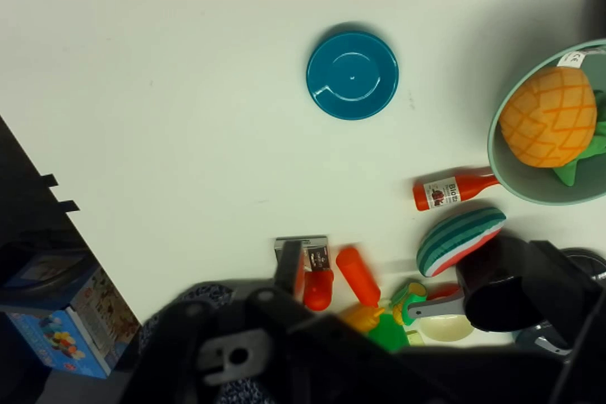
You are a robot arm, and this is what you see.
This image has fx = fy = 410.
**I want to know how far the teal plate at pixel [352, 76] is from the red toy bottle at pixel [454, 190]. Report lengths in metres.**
about 0.180 m

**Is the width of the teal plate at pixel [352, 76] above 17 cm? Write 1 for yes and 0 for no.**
0

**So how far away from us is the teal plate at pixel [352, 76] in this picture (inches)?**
about 17.6 in

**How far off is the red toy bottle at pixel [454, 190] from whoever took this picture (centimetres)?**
about 49.3 cm

